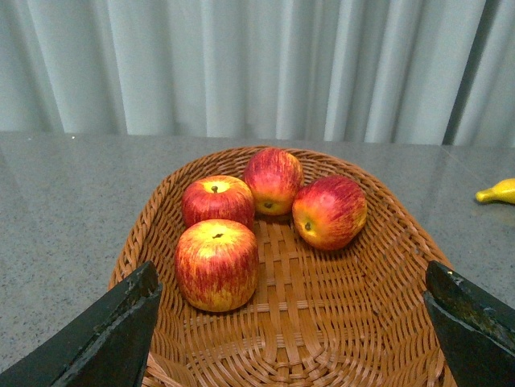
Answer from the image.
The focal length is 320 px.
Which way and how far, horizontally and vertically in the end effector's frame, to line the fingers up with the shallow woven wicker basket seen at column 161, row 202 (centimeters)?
10.2 centimeters left; 9.0 centimeters down
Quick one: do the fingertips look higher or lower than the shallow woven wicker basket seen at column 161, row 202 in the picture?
lower
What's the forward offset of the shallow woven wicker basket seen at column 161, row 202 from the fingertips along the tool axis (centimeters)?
19.0 centimeters
